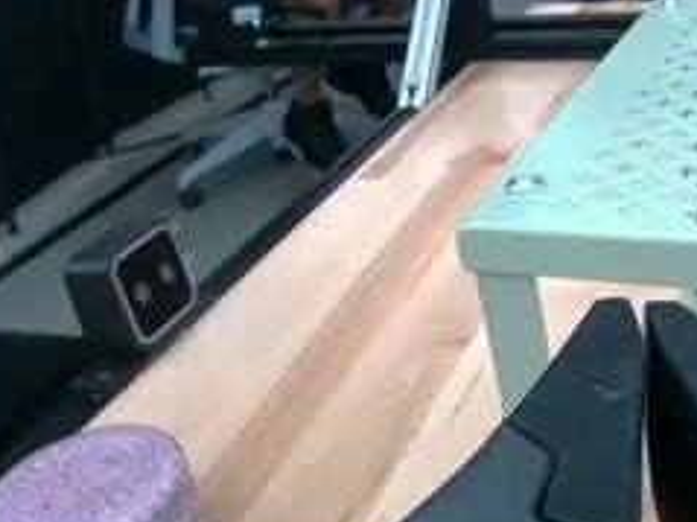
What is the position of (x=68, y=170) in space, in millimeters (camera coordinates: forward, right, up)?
(3137, -825, 282)

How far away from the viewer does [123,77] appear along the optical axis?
3.381 metres

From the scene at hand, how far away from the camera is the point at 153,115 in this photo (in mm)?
3565

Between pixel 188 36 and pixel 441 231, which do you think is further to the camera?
pixel 188 36

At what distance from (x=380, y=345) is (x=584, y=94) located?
0.605 ft

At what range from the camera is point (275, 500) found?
0.355 metres

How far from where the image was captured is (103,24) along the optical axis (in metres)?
3.218

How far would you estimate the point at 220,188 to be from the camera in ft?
9.552

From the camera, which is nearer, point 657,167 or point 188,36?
point 657,167

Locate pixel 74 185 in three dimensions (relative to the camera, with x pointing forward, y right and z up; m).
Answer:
(3.166, -0.815, 0.240)

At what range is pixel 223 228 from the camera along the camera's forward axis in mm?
2651

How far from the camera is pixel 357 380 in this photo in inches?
16.23

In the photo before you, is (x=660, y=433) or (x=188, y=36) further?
(x=188, y=36)

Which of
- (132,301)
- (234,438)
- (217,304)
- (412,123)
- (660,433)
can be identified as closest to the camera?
(660,433)

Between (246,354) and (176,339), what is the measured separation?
0.133 ft

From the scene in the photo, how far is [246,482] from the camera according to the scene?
0.369 meters

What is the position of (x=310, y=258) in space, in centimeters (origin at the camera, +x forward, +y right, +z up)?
(52.4, -1.8, 0.2)

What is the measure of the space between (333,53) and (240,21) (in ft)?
0.323

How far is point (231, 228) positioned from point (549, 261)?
8.055ft

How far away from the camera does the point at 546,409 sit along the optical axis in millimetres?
76

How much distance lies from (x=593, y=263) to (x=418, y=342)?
22.7cm

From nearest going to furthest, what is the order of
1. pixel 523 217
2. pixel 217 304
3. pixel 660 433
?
pixel 660 433
pixel 523 217
pixel 217 304

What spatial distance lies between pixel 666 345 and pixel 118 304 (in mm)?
375
